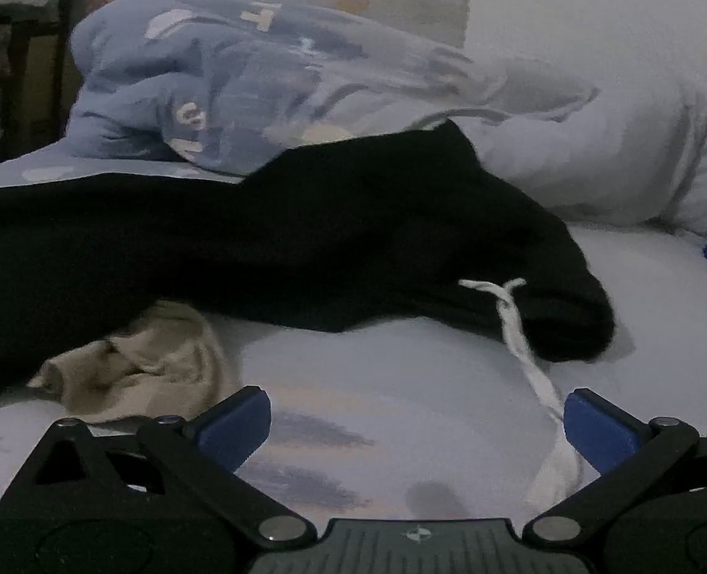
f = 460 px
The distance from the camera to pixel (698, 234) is 30.4 in.
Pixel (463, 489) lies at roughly 7.7 in from the camera.
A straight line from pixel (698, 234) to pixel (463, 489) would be 35.5 in long.
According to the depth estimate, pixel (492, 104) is 31.8 in from the camera.
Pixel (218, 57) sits 24.3 in from the camera.
